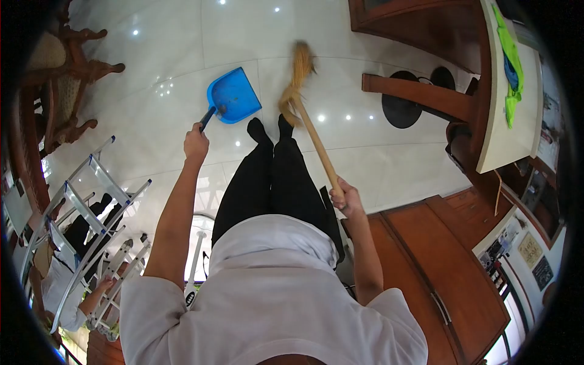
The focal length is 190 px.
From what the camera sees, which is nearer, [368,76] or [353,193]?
[353,193]

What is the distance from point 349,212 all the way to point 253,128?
774 mm

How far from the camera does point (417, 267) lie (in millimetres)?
952

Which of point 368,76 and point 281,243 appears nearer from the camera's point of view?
point 281,243

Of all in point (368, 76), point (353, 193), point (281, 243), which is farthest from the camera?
point (368, 76)

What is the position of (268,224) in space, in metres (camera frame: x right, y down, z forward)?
(-0.036, 0.090, 0.362)

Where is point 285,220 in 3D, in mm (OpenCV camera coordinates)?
(-2, 84, 379)

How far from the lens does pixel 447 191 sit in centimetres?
156.0

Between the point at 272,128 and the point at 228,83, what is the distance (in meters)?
0.378

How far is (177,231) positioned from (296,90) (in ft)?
2.431

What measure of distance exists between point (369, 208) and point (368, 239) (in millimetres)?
1218

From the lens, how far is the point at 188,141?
0.437 m

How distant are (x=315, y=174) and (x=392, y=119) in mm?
800

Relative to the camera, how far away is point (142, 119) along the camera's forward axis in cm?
135.3

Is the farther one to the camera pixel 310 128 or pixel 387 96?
pixel 387 96

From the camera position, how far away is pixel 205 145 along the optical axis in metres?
0.451

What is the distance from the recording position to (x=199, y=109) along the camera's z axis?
96.8 centimetres

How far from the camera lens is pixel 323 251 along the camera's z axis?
14.81 inches

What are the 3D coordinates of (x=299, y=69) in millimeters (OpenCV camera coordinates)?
(60, -530, 782)

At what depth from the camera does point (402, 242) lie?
1149 millimetres

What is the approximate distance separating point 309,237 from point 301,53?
0.837 metres

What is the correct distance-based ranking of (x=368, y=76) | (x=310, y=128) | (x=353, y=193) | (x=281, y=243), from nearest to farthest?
(x=281, y=243) → (x=353, y=193) → (x=310, y=128) → (x=368, y=76)

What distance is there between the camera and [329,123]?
3.523 feet
